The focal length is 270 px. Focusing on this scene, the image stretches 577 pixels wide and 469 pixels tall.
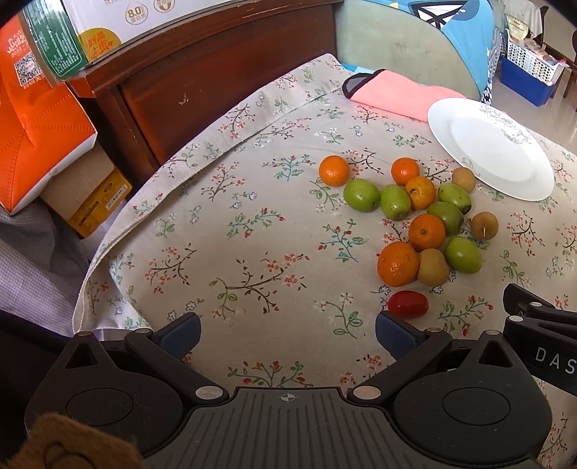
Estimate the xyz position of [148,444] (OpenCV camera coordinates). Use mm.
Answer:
(-29, 40, 39)

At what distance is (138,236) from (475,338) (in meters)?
0.336

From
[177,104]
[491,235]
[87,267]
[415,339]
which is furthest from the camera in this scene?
[87,267]

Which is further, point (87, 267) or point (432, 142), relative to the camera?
point (87, 267)

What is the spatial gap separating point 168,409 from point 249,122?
0.343 metres

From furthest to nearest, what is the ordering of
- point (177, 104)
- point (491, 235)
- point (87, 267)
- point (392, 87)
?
point (87, 267) > point (392, 87) > point (177, 104) > point (491, 235)

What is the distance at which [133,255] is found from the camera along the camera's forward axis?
0.249 m

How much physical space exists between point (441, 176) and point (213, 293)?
0.258 meters

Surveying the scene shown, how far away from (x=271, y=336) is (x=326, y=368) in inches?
1.82

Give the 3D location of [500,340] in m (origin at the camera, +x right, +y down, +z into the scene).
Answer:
(0.082, 0.035, 0.076)

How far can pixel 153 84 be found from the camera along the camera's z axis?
0.760 feet

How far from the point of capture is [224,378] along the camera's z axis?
0.173 meters

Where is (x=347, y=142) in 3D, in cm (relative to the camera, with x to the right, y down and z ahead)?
(6.9, -12.7, 29.7)

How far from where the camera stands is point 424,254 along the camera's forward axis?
7.38 inches

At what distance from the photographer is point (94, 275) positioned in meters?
0.246

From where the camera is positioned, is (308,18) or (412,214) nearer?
(412,214)

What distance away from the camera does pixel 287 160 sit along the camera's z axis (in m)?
0.292

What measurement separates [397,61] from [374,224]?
41.5cm

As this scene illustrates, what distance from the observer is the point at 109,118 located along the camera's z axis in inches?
10.36

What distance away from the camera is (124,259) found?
0.247 meters

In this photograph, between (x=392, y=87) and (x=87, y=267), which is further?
(x=87, y=267)

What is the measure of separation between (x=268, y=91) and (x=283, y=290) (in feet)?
0.974

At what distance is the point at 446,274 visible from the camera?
0.181 meters
